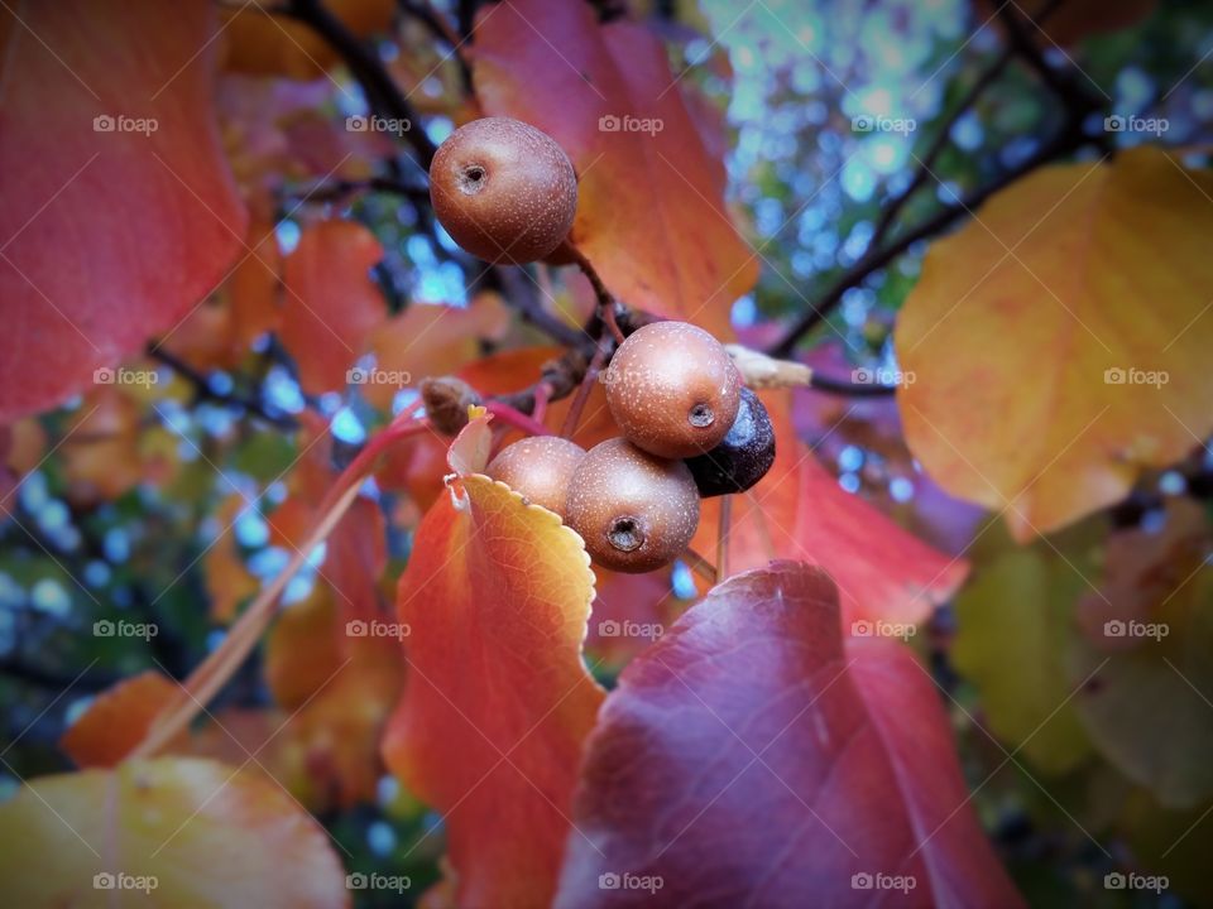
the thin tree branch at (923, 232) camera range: 15.9 cm.
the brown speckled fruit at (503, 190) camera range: 8.7 cm.
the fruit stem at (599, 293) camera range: 9.7 cm.
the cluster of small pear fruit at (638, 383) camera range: 8.5 cm.
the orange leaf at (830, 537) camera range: 12.1 cm.
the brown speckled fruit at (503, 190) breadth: 1.1 cm.
